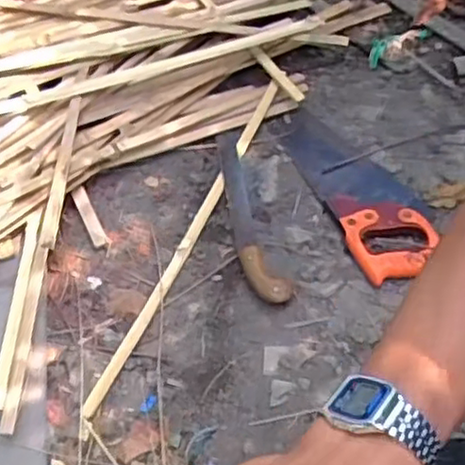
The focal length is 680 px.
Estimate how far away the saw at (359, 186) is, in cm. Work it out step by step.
Opposite edges: (302, 108), (410, 279)
Actual size ≈ 29.7 cm
Apparent size = √((410 − 302)² + (279 − 108)²) = 202 px
Depth = focal length × actual size / apparent size = 680 × 29.7 / 202 = 100.0 cm
